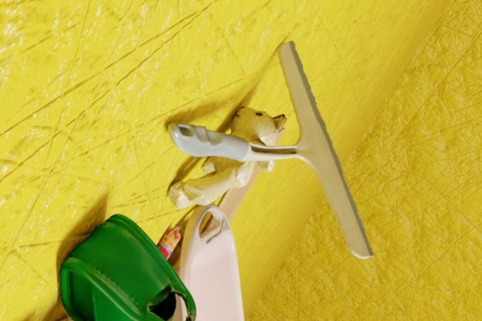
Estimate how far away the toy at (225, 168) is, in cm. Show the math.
Endpoints: (266, 112), (180, 209)
True span ≈ 13.5 cm
Apparent span = sqrt((266 - 180)^2 + (209 - 112)^2) = 130 px
Focal length ≈ 820 px
Depth = focal length * true span / apparent span = 820 * 13.5 / 130 = 85.2 cm
